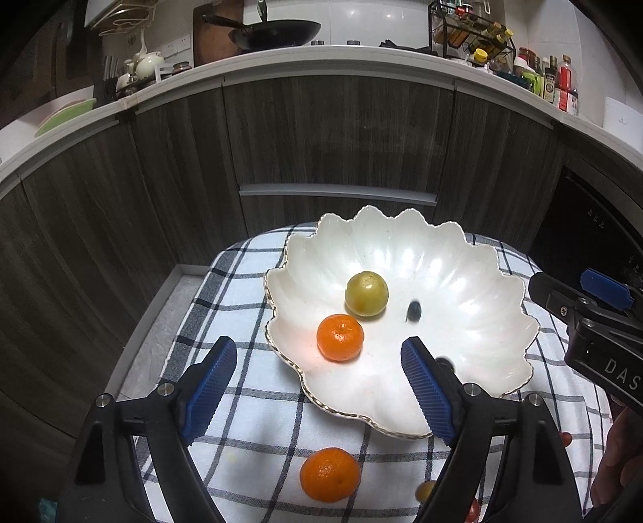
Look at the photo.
Operator: How wide must the gripper open to fit around the yellow-green fruit (metres)?
Robot: 0.046 metres
Operator: Could you tell me how far apart the scalloped white bowl at x=474, y=282 and the checked cloth at x=242, y=290 really are (metres)?
Robot: 0.297 metres
Operator: The dark berry at x=414, y=309 is how far from the yellow-green fruit at x=366, y=293 (metres)?
Robot: 0.074 metres
